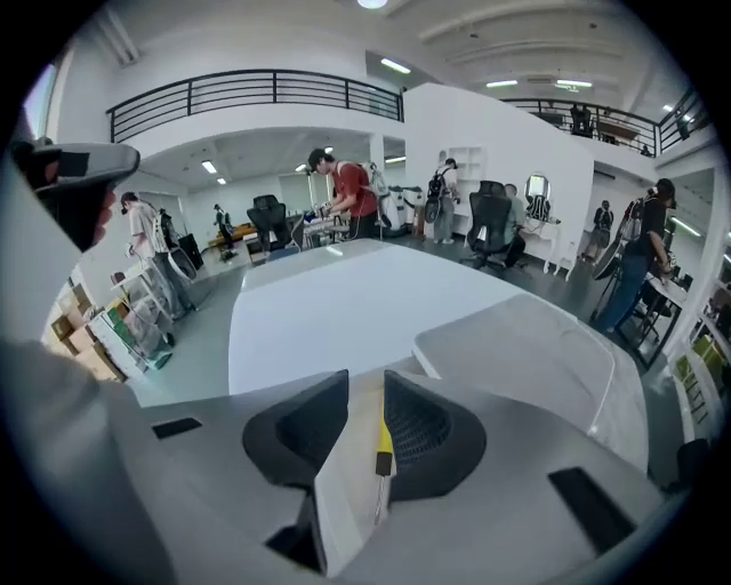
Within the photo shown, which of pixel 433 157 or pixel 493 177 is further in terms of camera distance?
pixel 433 157

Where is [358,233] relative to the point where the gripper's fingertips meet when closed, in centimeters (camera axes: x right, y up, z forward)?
(-7.6, 61.2, 157.1)

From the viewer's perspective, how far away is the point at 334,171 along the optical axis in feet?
4.61

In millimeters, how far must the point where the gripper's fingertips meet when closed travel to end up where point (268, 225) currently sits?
2360

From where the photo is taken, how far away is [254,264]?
2.73 meters

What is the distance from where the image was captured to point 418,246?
2867mm

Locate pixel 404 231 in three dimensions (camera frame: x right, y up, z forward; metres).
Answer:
(0.801, 1.209, 3.442)

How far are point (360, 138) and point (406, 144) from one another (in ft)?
3.56

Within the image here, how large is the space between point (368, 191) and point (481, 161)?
2417 mm

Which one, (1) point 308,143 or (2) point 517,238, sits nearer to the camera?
(2) point 517,238

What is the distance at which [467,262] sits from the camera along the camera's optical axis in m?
2.20

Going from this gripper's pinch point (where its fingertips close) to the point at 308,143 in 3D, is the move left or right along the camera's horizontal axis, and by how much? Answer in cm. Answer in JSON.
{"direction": "left", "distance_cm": 138.4}

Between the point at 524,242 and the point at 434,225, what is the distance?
4.992 feet

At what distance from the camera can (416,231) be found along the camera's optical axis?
3.42 meters

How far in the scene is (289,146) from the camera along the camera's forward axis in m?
3.29

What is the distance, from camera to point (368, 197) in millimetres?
1516

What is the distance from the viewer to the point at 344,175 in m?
1.33

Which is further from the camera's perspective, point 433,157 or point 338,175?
point 433,157

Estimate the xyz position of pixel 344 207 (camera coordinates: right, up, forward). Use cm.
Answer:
(-20.1, 74.9, 148.0)

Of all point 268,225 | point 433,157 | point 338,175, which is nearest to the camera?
point 338,175

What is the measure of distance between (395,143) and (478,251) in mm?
3651

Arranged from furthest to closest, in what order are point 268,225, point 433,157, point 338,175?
point 433,157, point 268,225, point 338,175

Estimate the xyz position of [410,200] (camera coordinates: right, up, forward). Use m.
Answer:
(0.915, 1.842, 3.285)

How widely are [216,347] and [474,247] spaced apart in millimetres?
2850

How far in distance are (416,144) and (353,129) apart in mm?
1379

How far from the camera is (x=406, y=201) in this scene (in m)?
3.28
